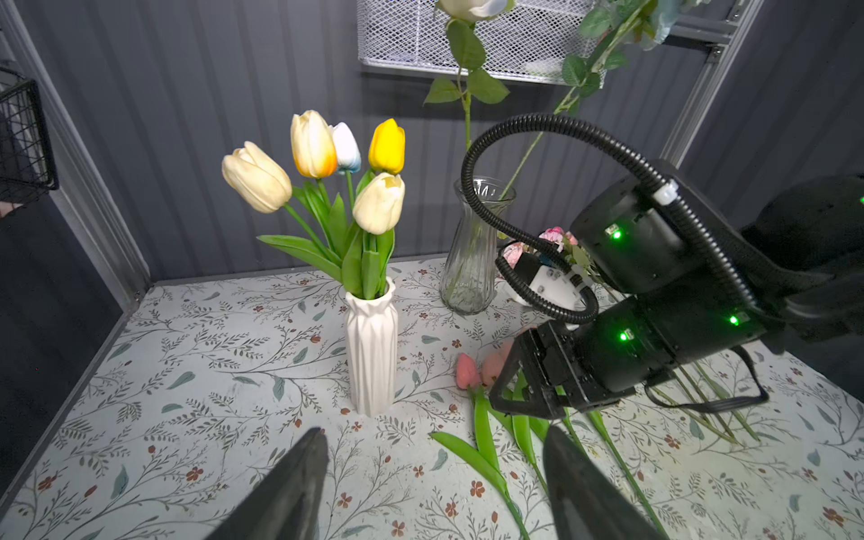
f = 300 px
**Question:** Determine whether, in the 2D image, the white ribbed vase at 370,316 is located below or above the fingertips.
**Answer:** above

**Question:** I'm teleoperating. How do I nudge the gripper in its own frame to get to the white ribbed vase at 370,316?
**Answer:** 6.2 cm to the left, 9.0 cm down, 19.1 cm forward

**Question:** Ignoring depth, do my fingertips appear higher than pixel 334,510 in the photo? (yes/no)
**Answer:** yes

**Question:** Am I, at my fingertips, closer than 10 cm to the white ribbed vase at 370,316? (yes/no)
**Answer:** no

